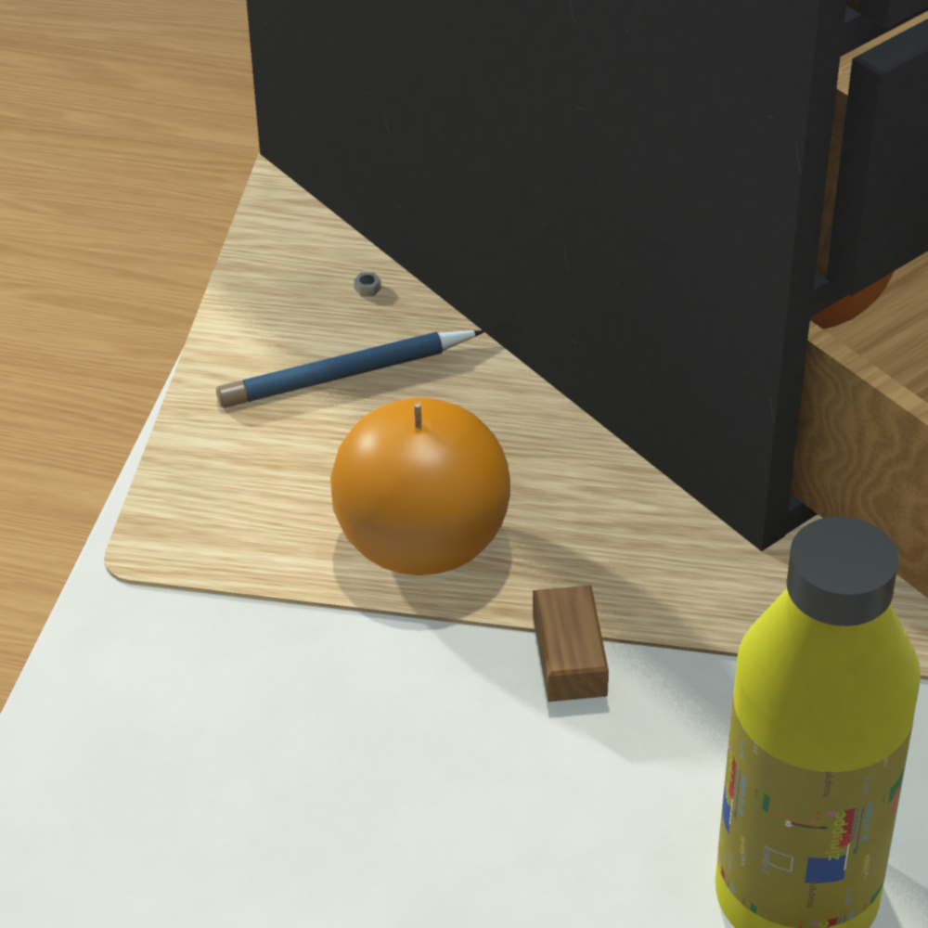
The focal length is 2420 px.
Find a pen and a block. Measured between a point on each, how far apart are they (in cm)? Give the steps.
Pen: at (340, 367), depth ~ 94.9 cm
Block: at (570, 643), depth ~ 83.3 cm
Offset in the image plane ~ 13.1 cm
Depth offset = 94.9 - 83.3 = 11.6 cm
Distance = sqrt(offset in the image plane**2 + depth offset**2) = sqrt(13.1**2 + 11.6**2) = 17.5 cm
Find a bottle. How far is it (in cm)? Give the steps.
Position in the image: (818, 738)
Edge pixels: (731, 715), (910, 735)
Apparent span = sqrt((910 - 731)**2 + (735 - 715)**2) = 180 px
Physical span ~ 5.2 cm
Depth = focal length * physical span / apparent span = 2420 * 5.2 / 180 = 69.9 cm
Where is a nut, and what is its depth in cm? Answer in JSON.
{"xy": [365, 280], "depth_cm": 99.6}
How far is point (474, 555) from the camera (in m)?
0.861
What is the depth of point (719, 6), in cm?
75.9
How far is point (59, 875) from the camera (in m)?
0.787
